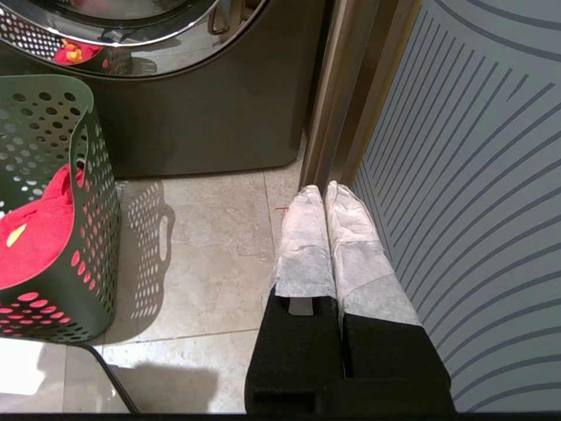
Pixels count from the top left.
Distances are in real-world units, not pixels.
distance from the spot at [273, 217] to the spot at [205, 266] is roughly 0.201 metres
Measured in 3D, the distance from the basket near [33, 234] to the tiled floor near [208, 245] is 0.338 metres.
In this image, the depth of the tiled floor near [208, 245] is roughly 0.855 metres.
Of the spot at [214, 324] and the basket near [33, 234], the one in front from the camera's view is the basket near [33, 234].
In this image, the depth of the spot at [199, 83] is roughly 0.735 metres.
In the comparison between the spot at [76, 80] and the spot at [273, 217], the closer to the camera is the spot at [76, 80].
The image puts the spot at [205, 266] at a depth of 0.825 metres.
